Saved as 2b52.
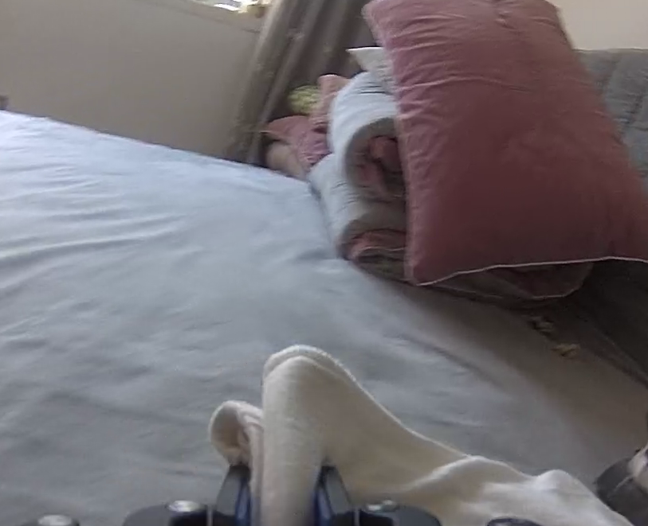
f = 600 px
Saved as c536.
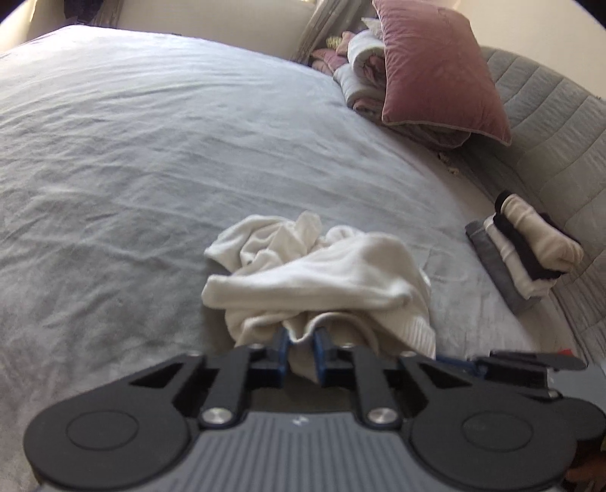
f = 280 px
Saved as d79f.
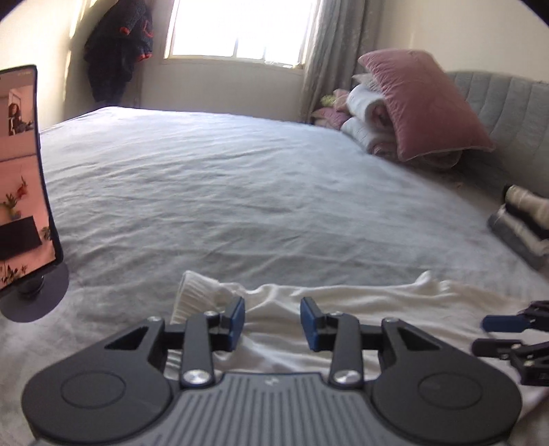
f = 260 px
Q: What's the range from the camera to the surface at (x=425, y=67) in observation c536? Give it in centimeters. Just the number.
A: 60.7
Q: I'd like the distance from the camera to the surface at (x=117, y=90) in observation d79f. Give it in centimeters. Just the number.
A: 166.2
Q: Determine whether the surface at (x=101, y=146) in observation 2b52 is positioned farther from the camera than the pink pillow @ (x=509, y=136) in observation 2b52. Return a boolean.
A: True
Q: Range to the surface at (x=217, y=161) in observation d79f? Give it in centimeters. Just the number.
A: 50.9
